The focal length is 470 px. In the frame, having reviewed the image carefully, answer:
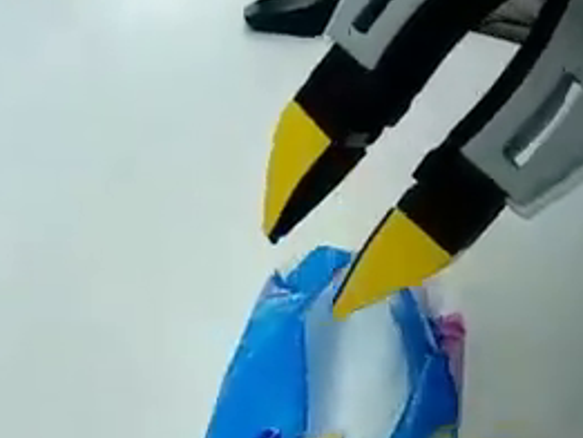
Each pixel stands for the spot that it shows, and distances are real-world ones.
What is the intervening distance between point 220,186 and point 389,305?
0.159 m

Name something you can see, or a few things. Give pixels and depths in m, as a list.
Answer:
- table [7, 222]: 0.287 m
- tissue pack [345, 403]: 0.154 m

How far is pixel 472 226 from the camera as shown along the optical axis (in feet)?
0.375

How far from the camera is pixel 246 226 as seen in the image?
0.279 meters

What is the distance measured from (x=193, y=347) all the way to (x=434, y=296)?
0.428 ft

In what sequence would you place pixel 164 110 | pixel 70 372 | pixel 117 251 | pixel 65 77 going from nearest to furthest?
pixel 70 372
pixel 117 251
pixel 164 110
pixel 65 77

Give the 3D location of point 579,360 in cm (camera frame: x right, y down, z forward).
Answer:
(15.1, 7.8, 20.9)

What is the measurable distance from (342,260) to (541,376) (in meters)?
0.122

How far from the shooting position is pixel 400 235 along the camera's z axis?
0.410 ft

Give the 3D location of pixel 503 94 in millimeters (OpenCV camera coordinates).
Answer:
(51, -31, 104)

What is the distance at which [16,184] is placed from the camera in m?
0.312

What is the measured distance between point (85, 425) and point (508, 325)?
0.226 m

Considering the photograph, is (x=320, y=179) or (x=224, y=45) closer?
(x=320, y=179)

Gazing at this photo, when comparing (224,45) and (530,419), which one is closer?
(530,419)

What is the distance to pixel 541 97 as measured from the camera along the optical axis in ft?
0.319

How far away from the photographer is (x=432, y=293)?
0.244m

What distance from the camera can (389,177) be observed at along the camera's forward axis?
30.4 cm

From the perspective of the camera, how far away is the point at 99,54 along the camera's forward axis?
0.428 metres
